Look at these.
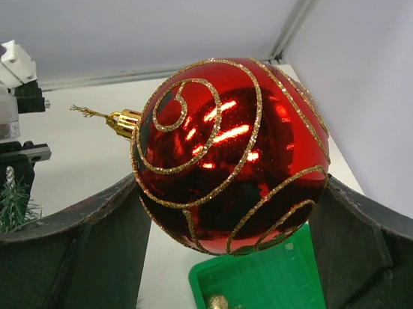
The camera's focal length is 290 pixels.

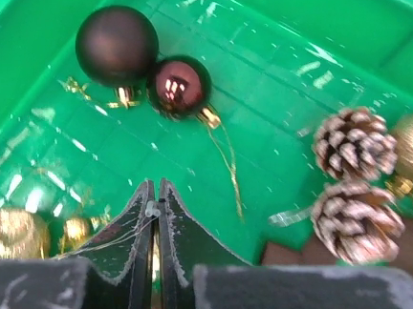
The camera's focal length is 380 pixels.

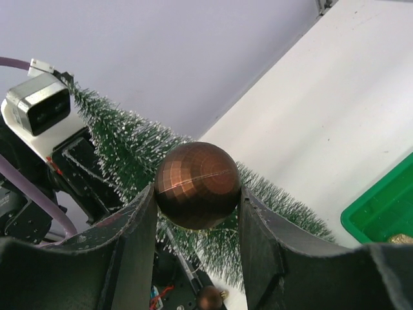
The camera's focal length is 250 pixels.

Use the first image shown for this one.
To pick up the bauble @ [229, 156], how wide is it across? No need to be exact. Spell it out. Three inches.
